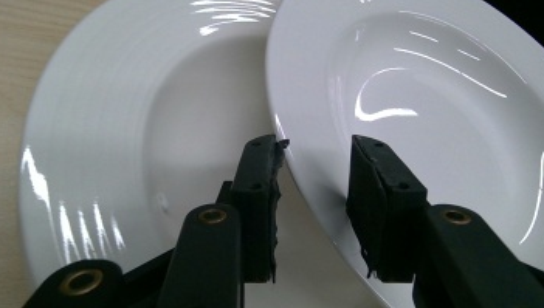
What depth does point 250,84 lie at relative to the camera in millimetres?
171

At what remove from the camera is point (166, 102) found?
13.0 cm

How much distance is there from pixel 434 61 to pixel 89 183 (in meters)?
0.197

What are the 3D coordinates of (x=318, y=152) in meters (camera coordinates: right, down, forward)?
(0.016, -0.001, 0.113)

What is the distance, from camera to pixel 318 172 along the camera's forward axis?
10.6cm

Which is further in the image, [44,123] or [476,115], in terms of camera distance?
[476,115]

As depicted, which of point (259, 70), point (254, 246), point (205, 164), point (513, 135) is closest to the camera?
point (254, 246)

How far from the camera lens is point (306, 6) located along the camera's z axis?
0.157 metres

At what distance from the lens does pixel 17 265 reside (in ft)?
0.363

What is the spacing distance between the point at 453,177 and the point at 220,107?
0.133 m

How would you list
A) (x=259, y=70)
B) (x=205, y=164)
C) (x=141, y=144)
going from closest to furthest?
(x=141, y=144) → (x=205, y=164) → (x=259, y=70)

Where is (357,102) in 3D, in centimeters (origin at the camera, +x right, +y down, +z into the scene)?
(4.6, -2.8, 18.0)

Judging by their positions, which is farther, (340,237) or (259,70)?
(259,70)

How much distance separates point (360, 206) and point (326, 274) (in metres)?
0.071

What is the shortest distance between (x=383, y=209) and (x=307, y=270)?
0.082 m

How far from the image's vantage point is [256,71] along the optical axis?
0.172 m

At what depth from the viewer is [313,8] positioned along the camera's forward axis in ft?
0.525

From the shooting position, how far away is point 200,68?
0.471ft

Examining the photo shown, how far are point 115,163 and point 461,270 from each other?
9.2cm

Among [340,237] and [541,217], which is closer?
[340,237]

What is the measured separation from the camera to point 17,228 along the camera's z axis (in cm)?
11.5

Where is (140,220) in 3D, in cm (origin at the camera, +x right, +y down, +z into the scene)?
(-3.7, 1.9, 9.7)

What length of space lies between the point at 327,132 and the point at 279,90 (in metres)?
0.024
